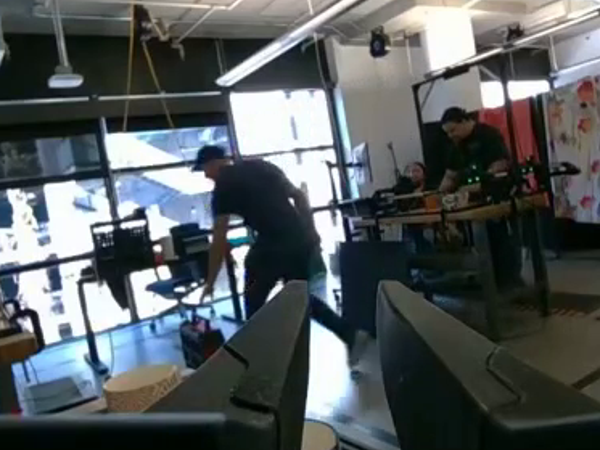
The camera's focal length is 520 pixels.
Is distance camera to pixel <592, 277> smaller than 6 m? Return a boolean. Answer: True
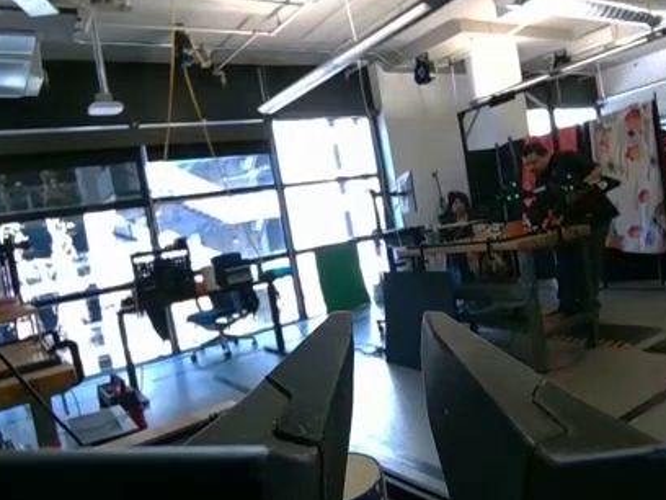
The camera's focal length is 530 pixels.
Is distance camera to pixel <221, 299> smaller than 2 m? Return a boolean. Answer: False
